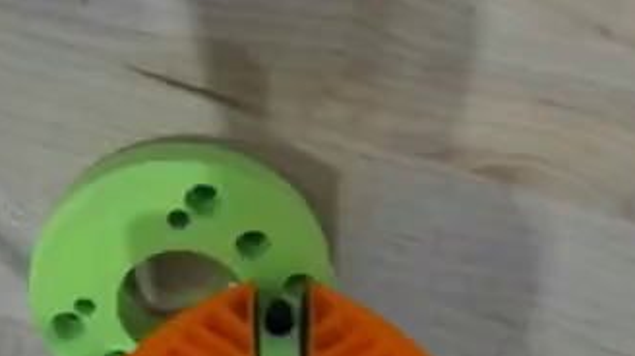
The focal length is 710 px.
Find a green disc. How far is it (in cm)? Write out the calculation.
Pixel: (175, 200)
Opposite edges: (36, 246), (329, 279)
Size in the image = sqrt((329 - 36)**2 + (279 - 246)**2) = 295 px
Physical size ~ 8.2 cm
Distance = focal length * physical size / size in the image = 710 * 8.2 / 295 = 19.7 cm
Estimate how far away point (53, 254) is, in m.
0.196
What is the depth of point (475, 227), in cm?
21.8
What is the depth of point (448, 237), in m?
0.220
